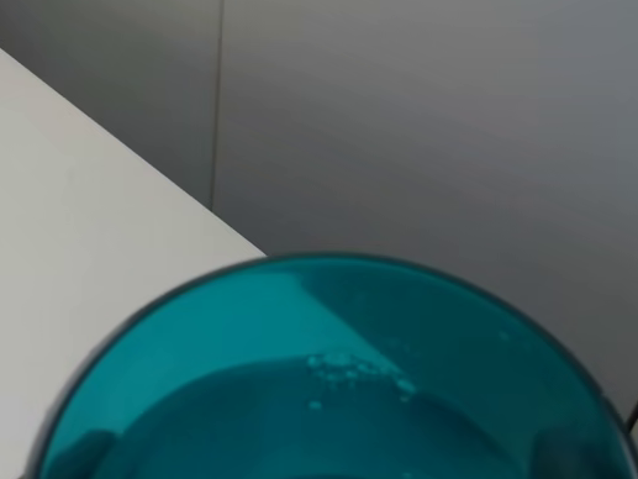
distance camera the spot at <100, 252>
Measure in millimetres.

Approximately 405 millimetres.

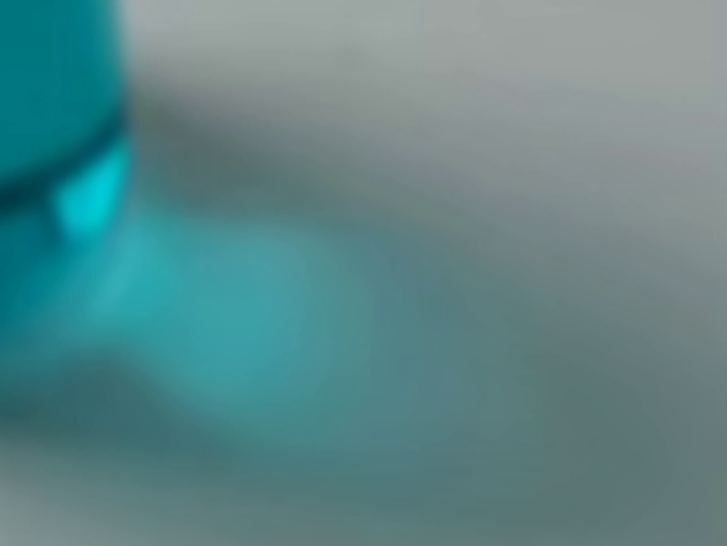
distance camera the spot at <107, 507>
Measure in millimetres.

Approximately 204 millimetres.

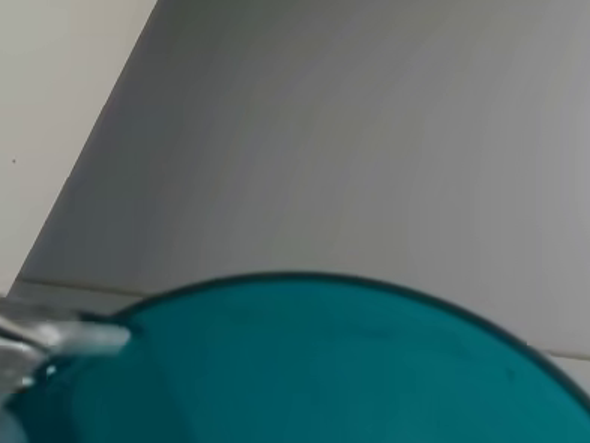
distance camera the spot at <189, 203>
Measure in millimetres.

Approximately 577 millimetres.

